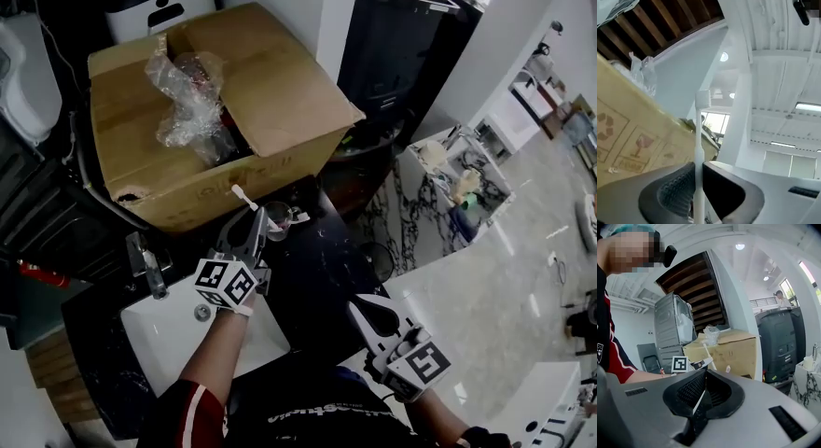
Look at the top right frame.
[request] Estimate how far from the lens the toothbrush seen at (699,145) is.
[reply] 0.4 feet.
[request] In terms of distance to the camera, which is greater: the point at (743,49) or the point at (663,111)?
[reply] The point at (743,49).
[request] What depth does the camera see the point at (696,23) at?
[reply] 4.0 feet.
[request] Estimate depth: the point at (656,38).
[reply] 3.8 feet.
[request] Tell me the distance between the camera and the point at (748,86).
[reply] 5.4 feet.
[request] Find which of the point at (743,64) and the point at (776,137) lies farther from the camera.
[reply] The point at (776,137).
